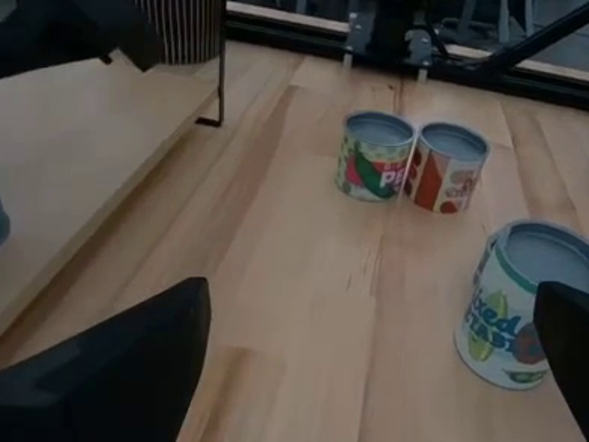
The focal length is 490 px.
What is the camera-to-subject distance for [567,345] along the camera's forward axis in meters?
0.091

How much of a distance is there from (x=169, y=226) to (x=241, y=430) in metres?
0.175

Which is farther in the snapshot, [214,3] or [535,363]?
[214,3]

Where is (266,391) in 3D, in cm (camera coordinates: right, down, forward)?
(-1.5, 9.7, 27.8)

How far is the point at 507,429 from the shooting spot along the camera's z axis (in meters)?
0.269

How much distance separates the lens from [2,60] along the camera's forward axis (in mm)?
274

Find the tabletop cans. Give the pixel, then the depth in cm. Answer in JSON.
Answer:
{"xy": [418, 163], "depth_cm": 41.6}

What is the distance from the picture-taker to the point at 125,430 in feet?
0.241

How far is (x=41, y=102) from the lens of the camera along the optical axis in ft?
1.373

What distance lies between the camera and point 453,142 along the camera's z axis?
42.6 centimetres

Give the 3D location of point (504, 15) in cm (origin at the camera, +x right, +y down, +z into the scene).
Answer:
(125.4, -122.8, 279.4)

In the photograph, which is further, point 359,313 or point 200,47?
point 200,47

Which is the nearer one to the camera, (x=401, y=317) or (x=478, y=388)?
(x=478, y=388)

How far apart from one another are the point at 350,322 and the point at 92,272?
176mm

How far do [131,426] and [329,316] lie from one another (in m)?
0.256

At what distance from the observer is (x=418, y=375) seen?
0.961ft

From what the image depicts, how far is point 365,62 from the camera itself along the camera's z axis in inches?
27.09

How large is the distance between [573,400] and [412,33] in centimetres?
67.7
